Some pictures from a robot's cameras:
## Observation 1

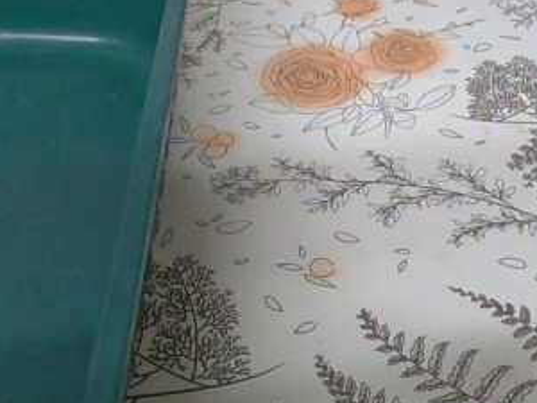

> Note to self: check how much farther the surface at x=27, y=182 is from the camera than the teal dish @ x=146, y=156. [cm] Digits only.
8.1
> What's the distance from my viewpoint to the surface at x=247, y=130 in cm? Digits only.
25.4
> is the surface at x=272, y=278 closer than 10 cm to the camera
no
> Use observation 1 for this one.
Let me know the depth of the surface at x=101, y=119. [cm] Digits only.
25.1
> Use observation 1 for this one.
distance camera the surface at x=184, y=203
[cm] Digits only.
23.1
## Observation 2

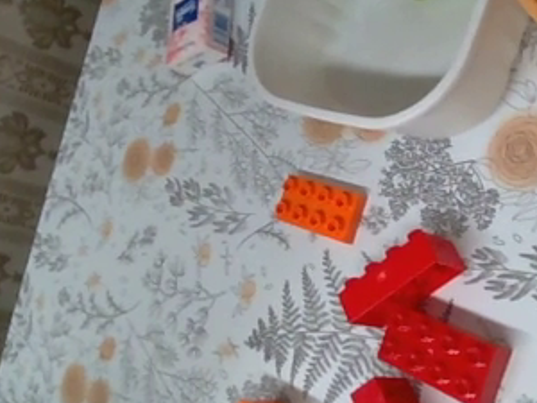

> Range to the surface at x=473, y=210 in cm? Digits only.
37.6
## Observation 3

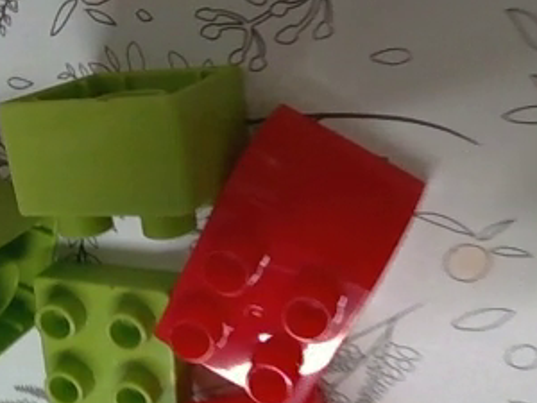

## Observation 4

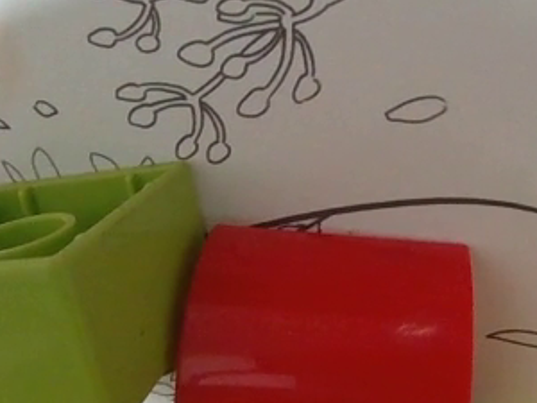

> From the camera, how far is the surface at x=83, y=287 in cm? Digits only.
6.4
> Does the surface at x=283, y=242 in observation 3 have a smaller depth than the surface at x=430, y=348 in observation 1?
yes
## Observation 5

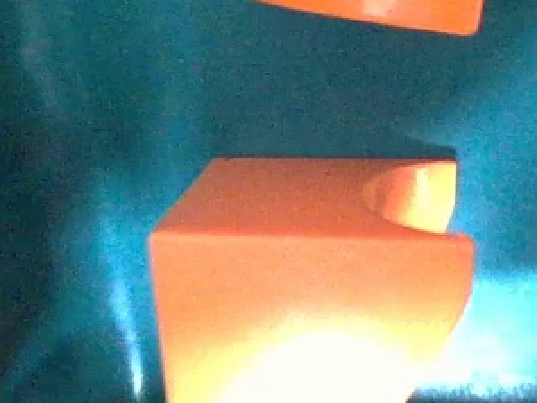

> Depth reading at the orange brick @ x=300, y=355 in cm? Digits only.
8.6
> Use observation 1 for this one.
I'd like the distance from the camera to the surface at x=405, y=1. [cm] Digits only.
30.9
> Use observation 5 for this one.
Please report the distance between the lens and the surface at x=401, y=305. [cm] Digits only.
8.2
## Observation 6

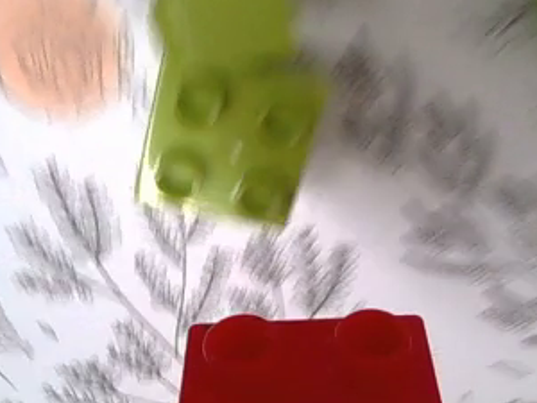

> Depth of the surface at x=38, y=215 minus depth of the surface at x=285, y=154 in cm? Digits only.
2.6
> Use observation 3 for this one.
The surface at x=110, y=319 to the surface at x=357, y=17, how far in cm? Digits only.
7.7
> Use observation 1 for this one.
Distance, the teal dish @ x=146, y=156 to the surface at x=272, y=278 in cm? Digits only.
7.3
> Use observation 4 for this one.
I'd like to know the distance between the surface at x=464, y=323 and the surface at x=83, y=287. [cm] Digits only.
3.9
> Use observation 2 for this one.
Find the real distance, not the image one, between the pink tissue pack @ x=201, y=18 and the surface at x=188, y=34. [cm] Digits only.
1.7
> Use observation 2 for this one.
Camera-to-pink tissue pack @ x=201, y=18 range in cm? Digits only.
54.7
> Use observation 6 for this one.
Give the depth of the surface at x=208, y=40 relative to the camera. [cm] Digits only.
11.4
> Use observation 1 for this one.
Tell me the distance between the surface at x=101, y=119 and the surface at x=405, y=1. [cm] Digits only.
14.7
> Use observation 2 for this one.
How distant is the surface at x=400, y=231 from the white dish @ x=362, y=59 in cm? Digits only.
12.1
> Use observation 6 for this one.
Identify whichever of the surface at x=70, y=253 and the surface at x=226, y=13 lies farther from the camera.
surface at x=70, y=253
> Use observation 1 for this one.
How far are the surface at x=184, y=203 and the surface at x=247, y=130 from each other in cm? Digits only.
4.0
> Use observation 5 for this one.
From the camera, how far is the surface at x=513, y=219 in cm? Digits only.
10.7
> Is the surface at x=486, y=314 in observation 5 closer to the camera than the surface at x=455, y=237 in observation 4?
no
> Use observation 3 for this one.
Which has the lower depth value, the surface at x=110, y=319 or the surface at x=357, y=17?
surface at x=357, y=17
